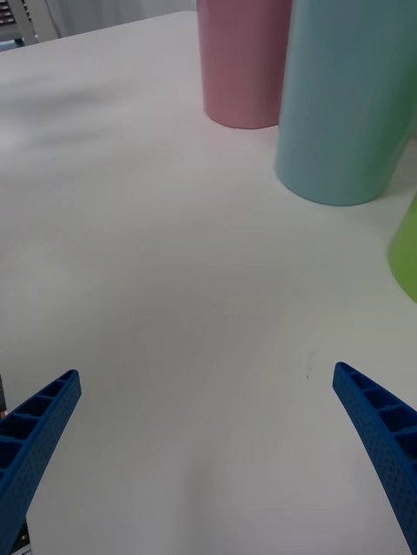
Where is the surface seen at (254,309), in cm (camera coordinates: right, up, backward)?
(4.7, -2.8, -33.1)

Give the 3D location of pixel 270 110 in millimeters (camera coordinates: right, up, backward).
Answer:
(95, 246, -492)

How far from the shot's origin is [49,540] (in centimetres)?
23.0

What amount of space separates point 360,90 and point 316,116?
0.048 meters

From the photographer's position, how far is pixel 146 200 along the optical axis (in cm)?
43.0

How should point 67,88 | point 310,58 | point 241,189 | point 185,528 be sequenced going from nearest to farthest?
point 185,528 < point 310,58 < point 241,189 < point 67,88

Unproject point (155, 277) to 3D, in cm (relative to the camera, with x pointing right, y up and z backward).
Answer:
(-5.1, 0.2, -35.8)

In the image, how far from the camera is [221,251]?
375 mm

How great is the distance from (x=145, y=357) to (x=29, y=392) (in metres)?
0.102

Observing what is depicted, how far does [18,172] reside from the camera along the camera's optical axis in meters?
0.478

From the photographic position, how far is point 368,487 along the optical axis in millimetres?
240

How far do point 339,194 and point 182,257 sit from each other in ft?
0.651

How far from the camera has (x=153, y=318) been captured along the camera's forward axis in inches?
12.95

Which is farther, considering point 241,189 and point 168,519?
point 241,189

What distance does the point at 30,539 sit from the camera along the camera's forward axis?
0.756 feet

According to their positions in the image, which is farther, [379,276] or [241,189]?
[241,189]

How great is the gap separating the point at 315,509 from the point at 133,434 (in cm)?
14.3

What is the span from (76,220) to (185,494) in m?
0.318

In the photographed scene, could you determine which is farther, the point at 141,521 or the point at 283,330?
the point at 283,330

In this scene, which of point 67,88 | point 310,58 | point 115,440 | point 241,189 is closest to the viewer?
point 115,440

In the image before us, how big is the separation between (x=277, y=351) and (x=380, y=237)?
0.615 feet

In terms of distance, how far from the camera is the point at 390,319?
12.52 inches

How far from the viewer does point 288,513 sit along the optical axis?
0.233 m
